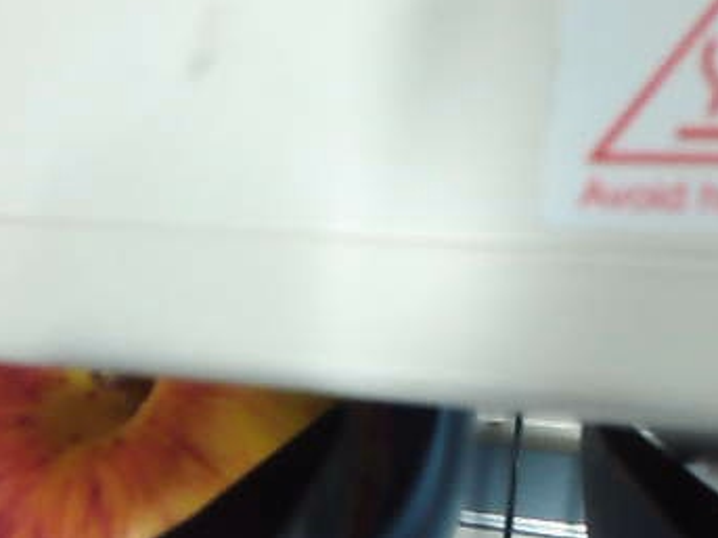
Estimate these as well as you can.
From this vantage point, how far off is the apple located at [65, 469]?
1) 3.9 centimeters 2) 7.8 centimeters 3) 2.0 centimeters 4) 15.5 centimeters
4
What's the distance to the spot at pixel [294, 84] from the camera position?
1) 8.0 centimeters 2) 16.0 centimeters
1
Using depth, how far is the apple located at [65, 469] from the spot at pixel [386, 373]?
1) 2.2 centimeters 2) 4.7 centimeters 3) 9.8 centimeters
3
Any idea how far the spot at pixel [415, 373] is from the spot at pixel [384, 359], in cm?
0.3 centimeters.
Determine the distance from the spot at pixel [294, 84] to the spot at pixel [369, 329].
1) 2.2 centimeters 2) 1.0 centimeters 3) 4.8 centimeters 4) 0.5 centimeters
1
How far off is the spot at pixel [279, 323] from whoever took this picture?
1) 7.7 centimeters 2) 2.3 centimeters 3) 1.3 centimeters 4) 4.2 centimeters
1
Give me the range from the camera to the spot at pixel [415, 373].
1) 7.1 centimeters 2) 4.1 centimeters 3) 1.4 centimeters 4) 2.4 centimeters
1
